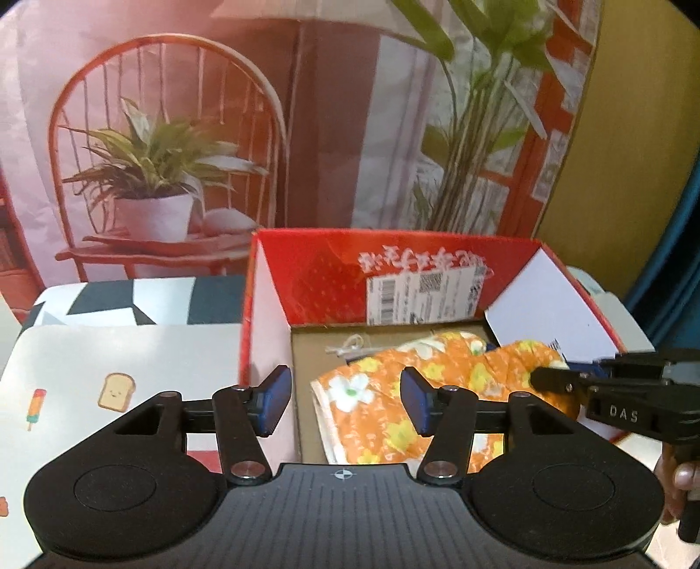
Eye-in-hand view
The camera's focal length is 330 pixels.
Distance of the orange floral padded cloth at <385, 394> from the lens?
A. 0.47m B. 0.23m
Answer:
B
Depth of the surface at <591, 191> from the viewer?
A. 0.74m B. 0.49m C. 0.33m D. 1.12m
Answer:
B
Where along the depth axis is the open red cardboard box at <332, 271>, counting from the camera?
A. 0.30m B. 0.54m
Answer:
A
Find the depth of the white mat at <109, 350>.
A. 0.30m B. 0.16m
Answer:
A
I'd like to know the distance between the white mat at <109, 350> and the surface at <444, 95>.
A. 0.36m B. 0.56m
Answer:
B
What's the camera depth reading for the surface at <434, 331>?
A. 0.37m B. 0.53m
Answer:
A
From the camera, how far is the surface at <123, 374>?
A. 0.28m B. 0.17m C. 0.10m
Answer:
A
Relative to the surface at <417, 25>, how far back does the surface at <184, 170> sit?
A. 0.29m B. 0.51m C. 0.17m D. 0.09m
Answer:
D
